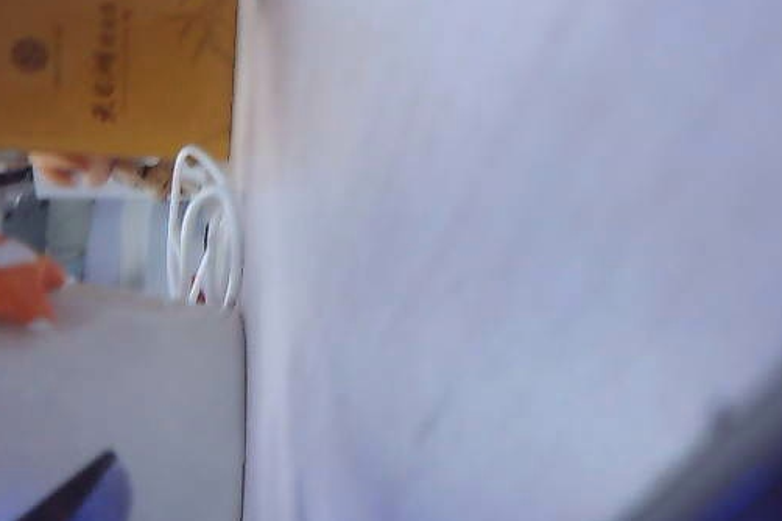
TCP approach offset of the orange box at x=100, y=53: 9 in
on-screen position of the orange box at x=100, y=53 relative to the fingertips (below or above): above
